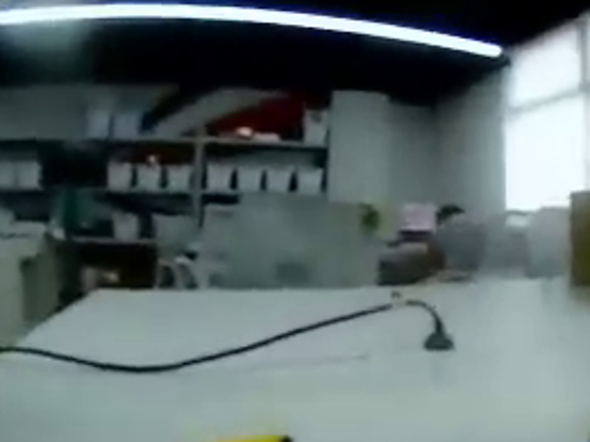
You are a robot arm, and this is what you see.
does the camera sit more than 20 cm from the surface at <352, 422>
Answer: Yes
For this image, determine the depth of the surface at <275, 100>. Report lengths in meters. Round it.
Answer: 5.35 m
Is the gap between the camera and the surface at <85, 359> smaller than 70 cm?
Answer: Yes
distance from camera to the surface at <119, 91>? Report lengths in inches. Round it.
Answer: 201 in
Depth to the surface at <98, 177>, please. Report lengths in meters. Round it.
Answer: 3.59 m
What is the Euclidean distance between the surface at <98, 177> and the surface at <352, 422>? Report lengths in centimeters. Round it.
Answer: 369 cm
